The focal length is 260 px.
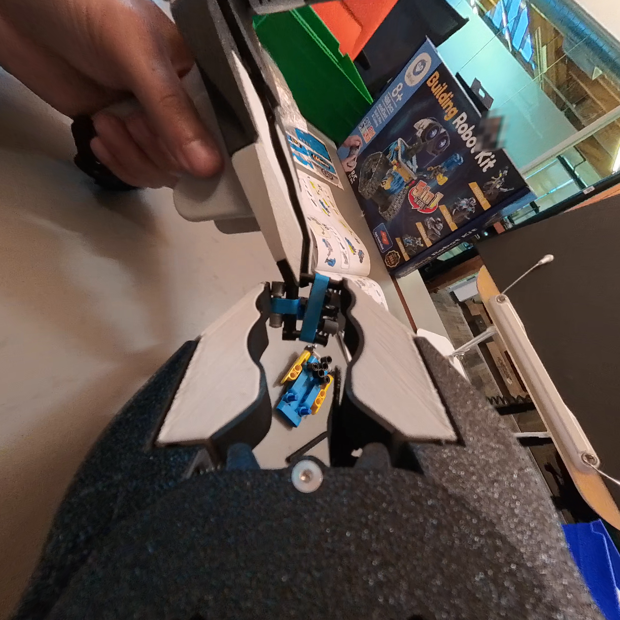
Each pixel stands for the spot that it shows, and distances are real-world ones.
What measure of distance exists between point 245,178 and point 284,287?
0.183 ft

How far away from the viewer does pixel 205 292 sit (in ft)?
0.667

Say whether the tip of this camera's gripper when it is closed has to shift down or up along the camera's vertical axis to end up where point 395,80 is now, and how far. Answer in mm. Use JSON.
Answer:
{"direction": "up", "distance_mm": 400}

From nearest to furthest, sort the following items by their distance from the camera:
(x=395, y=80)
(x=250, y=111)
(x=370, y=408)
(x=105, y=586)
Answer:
(x=105, y=586), (x=370, y=408), (x=250, y=111), (x=395, y=80)

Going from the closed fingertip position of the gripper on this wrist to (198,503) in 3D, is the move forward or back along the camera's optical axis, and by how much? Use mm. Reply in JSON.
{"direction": "back", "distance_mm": 105}

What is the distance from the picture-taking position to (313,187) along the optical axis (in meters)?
0.413

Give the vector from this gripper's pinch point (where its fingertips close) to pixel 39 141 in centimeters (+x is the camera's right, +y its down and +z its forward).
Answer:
(-17.3, -9.3, 1.5)

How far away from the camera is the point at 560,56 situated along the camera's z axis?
10.794ft

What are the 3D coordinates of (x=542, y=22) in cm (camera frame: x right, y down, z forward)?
(300.9, -372.9, 336.9)

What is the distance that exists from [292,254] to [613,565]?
1.822 feet

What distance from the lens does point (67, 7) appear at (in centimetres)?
10.8

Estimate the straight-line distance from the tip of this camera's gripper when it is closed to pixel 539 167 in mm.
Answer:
4804

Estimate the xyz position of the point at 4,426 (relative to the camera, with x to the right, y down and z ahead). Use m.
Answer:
(-0.129, 0.049, 0.109)

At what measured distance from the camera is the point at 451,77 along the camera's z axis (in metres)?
0.401

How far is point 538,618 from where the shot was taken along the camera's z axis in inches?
1.43

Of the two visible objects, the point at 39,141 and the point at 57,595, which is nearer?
the point at 57,595

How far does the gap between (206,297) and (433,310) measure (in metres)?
0.520

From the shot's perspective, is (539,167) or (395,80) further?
(539,167)

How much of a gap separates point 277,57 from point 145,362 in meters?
0.513

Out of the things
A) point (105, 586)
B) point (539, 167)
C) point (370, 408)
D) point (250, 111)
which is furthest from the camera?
point (539, 167)

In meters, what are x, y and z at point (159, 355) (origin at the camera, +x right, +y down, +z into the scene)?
(-0.094, 0.028, 0.162)

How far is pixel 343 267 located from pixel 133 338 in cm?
26.0

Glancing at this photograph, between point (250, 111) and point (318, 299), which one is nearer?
point (250, 111)

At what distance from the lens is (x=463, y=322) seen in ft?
11.197

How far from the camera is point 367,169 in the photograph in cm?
52.0

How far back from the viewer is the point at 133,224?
186 mm

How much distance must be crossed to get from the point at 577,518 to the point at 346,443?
247.6 centimetres
